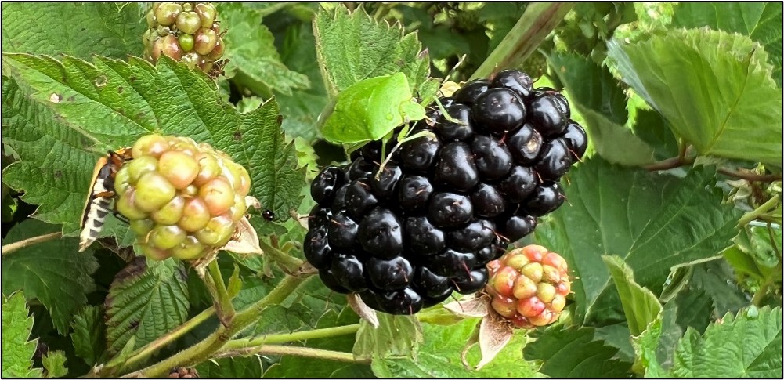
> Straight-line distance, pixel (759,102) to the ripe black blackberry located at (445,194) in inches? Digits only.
2.3
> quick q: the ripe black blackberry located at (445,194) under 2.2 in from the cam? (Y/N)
N
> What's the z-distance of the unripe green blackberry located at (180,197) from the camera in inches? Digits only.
3.5
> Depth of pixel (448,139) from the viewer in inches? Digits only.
3.9
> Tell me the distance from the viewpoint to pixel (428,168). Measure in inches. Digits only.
3.8
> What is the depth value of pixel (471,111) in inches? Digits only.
3.9
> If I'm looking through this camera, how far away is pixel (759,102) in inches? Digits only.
5.2
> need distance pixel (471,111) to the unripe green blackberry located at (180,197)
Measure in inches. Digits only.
1.3
